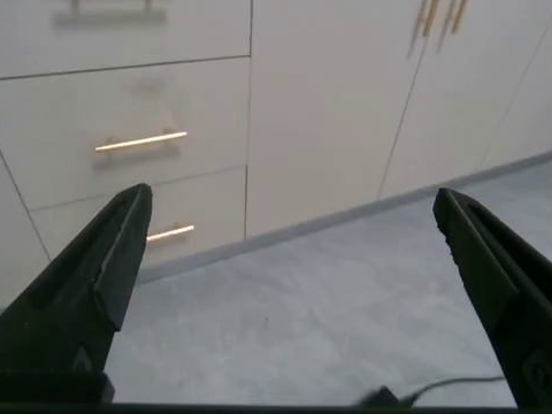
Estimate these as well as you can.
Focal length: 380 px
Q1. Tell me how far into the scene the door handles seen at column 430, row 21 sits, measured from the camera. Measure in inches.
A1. 26.8 in

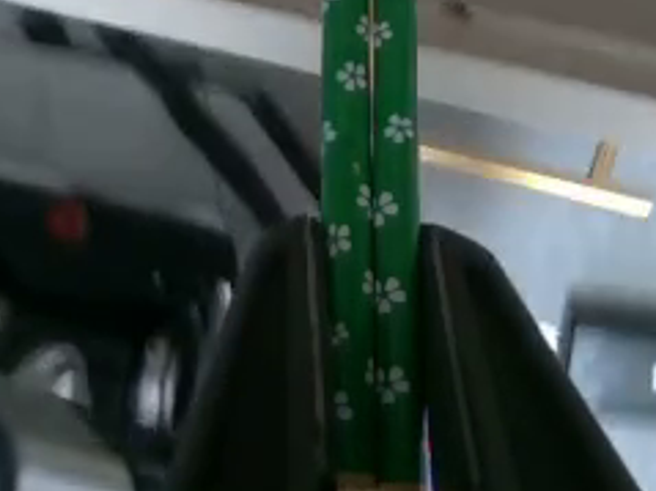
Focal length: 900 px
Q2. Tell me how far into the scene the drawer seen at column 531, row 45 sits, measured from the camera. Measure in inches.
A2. 13.1 in

